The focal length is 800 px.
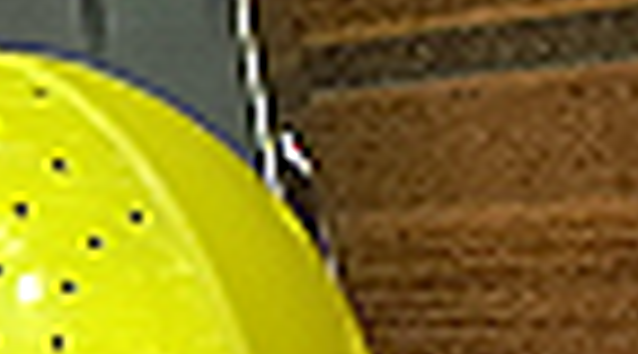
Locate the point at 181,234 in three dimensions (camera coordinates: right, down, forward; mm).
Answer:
(-22, 9, 127)

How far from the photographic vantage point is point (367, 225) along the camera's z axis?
0.743m

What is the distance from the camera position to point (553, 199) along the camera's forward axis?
2.420 ft

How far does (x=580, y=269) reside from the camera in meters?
0.732

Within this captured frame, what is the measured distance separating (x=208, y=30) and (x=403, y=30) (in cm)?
31.6

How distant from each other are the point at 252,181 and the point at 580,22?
651 millimetres

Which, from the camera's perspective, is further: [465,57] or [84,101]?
[465,57]

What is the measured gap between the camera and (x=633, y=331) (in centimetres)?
72.7

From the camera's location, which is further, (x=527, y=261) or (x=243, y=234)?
(x=527, y=261)

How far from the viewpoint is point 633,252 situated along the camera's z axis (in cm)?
73.2

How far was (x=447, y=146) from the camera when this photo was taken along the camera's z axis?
745mm

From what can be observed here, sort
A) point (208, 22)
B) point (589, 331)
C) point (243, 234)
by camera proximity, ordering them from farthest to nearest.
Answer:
point (589, 331), point (208, 22), point (243, 234)

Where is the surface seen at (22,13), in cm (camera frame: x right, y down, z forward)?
(-19.4, -10.8, 49.9)

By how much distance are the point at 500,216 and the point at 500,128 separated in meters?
0.077

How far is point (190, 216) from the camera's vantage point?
0.129m

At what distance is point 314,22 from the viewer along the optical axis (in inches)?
30.14

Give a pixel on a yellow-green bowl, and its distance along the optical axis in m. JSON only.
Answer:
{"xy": [75, 305], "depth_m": 0.179}

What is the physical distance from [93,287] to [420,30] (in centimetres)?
61.7
